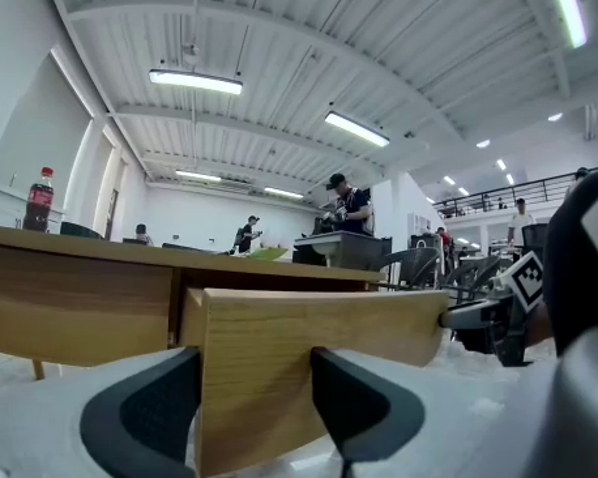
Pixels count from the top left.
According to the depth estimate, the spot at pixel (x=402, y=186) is 4.24m from the camera.
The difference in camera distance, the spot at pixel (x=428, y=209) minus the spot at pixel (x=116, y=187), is 2.52m.
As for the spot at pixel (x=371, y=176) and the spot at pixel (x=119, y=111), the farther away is the spot at pixel (x=371, y=176).
